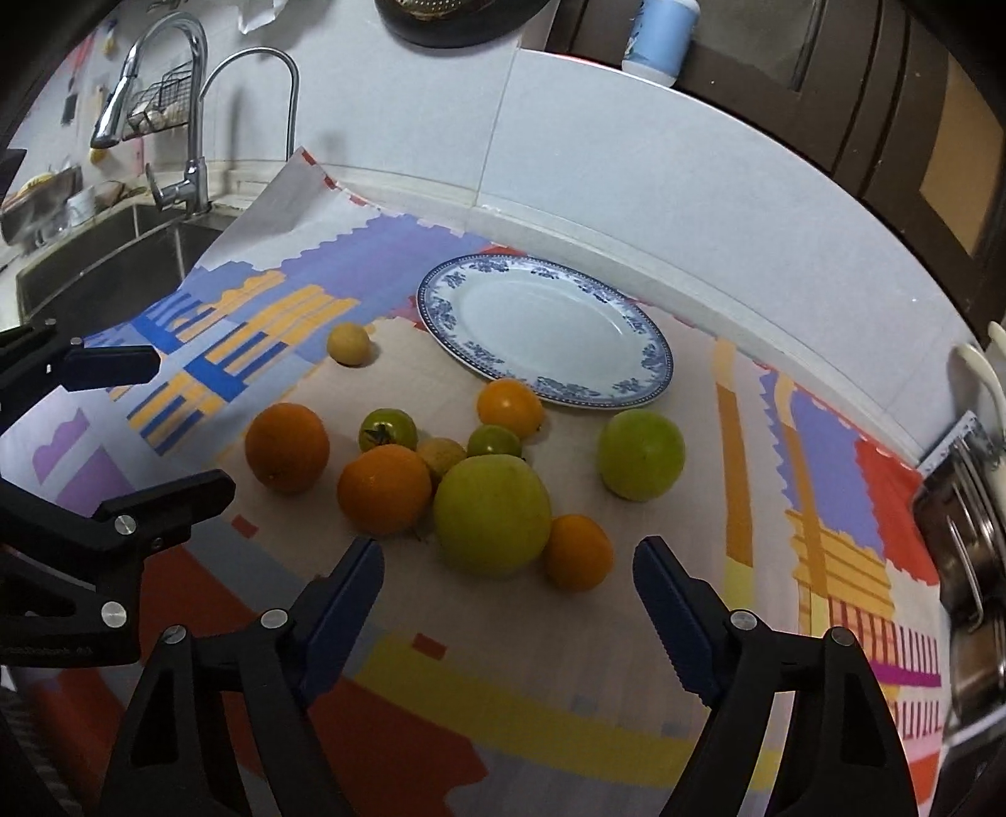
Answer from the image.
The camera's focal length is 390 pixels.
> If you ran a tape measure from the lens to each object, which of the small yellow fruit near [347, 344] or the big yellow-green fruit near [490, 506] would give the larger reading?
the small yellow fruit
> Is less or more of the small yellow fruit near [347, 344] found on the photo's left half than on its right half?
more
> If a second camera were placed far out along the first camera's view direction, facing back at it, which object would it see as closer, the big yellow-green fruit near [490, 506] or the small yellow fruit near [347, 344]?
the small yellow fruit
> Suppose the picture is drawn on a screen starting at its top row. Which shows up first, the big yellow-green fruit near [490, 506] or the small yellow fruit near [347, 344]?
the small yellow fruit
